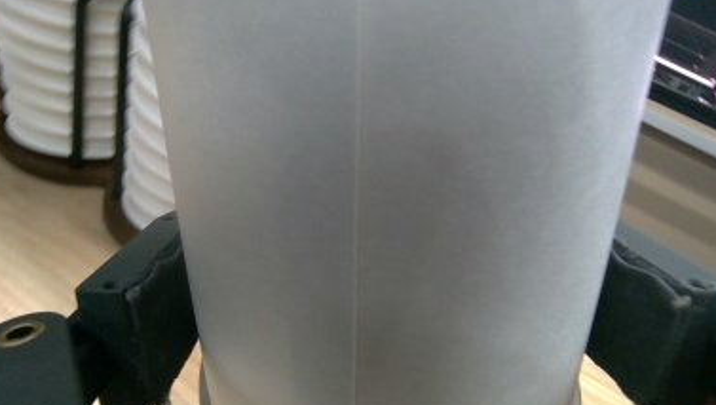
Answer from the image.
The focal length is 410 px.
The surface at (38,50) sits 21.8 centimetres from the camera.
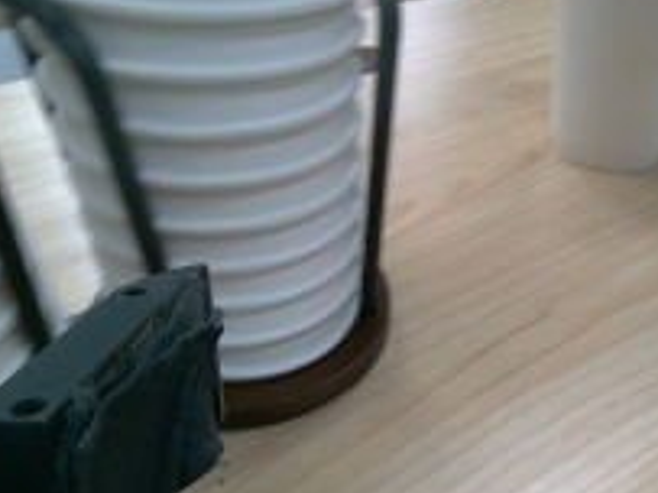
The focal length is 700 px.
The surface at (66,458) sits 6.8 centimetres from the camera.
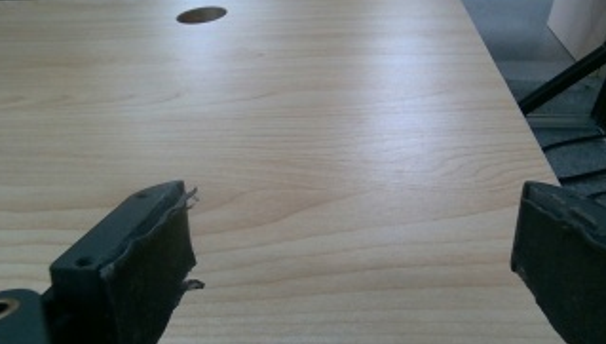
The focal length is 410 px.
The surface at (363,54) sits 31.4 centimetres from the camera.
